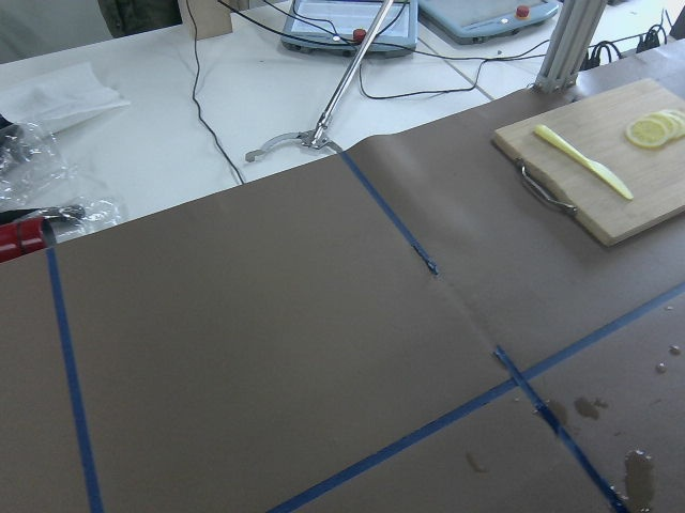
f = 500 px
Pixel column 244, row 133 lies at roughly 0.914 m from the camera.
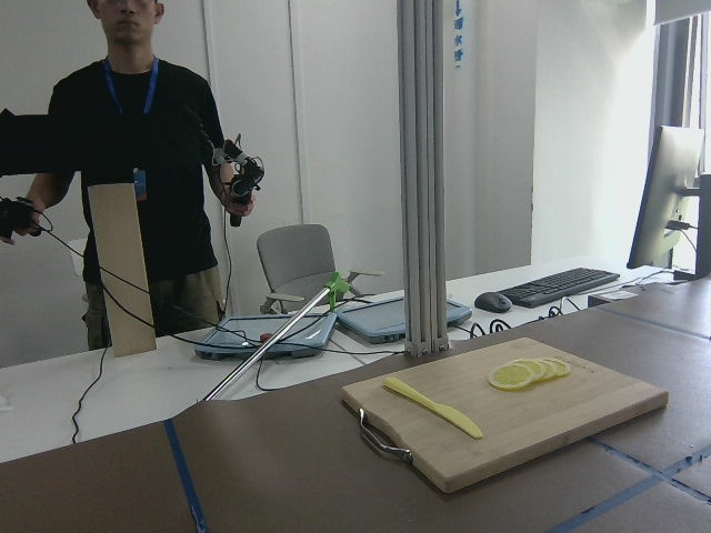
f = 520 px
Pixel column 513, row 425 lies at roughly 0.567 m from the camera.
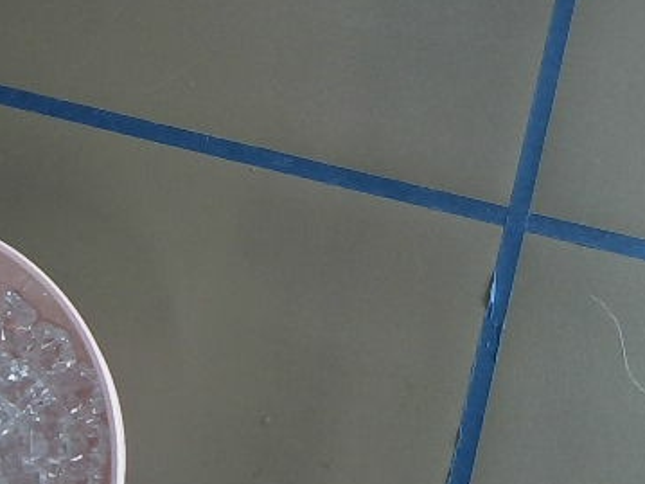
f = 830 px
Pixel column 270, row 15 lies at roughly 0.439 m from the camera.
